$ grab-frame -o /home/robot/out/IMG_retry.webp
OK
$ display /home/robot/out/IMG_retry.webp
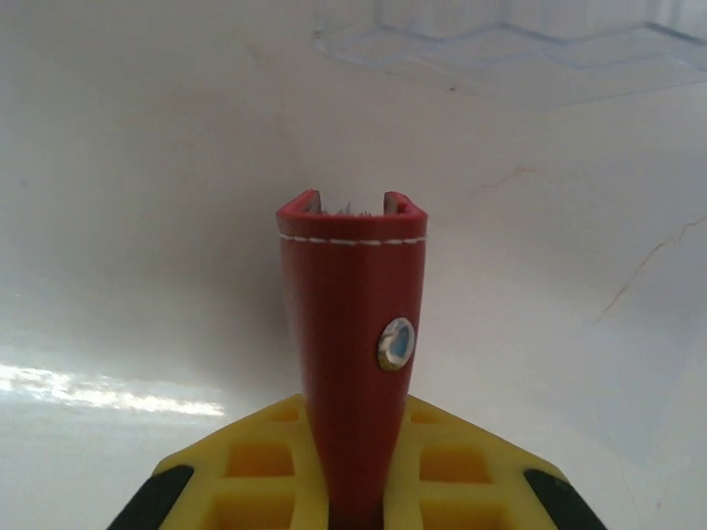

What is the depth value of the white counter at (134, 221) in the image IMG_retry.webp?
Measured from the camera, the white counter at (134, 221) in the image IMG_retry.webp is 5.0 inches away.
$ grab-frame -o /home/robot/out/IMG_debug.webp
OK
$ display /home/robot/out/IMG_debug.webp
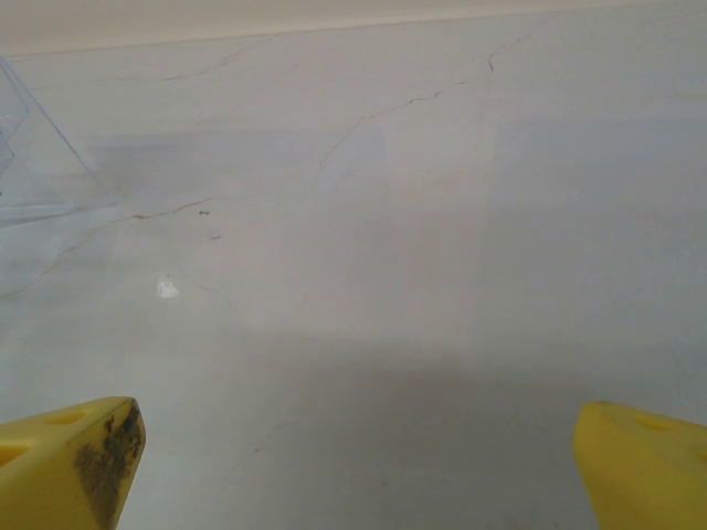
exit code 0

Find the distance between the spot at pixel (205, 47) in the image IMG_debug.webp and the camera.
The spot at pixel (205, 47) in the image IMG_debug.webp sits 15.8 inches from the camera.
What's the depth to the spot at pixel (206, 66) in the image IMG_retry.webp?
In camera coordinates, the spot at pixel (206, 66) in the image IMG_retry.webp has a depth of 5.1 inches.
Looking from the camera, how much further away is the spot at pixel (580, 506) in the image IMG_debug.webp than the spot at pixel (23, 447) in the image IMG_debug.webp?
Subtracting the depth of the spot at pixel (23, 447) in the image IMG_debug.webp from that of the spot at pixel (580, 506) in the image IMG_debug.webp gives 2.6 inches.
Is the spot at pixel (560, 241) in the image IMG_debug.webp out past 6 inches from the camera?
yes
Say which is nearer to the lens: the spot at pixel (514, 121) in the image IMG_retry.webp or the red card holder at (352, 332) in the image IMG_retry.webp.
From the camera's viewpoint, the closer of the spot at pixel (514, 121) in the image IMG_retry.webp and the red card holder at (352, 332) in the image IMG_retry.webp is the red card holder at (352, 332) in the image IMG_retry.webp.
